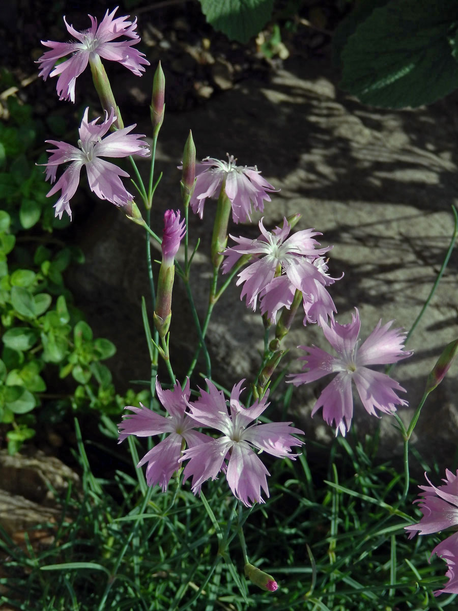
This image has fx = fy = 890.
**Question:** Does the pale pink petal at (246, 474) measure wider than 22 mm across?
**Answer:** No

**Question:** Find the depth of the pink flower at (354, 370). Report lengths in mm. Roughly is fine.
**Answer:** 256 mm

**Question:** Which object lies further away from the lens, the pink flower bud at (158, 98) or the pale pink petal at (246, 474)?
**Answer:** The pink flower bud

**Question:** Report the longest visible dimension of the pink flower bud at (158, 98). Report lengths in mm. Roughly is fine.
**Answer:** 23 mm

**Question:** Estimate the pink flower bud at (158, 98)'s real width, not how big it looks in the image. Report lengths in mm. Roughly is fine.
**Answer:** 4 mm

